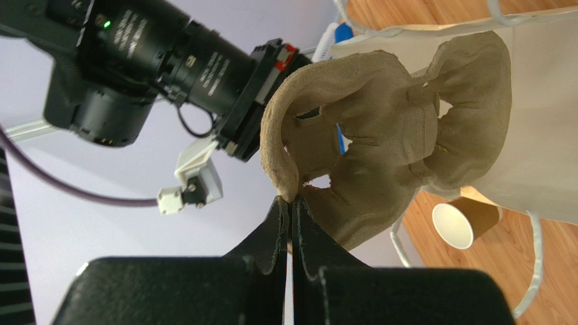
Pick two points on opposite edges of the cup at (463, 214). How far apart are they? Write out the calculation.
Actual size ≈ 7.3 cm
Opposite edges: (452, 201), (481, 234)
Size in pixels = √((481 - 452)² + (234 - 201)²) = 44 px
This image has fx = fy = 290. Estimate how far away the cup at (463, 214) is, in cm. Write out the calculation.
Depth = focal length · actual size / size in pixels = 290 · 7.3 / 44 = 48.1 cm
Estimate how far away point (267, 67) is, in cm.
22.0
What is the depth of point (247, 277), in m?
0.032
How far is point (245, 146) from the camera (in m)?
0.244
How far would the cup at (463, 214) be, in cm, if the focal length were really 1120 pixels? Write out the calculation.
Depth = focal length · actual size / size in pixels = 1120 · 7.3 / 44 = 185.8 cm
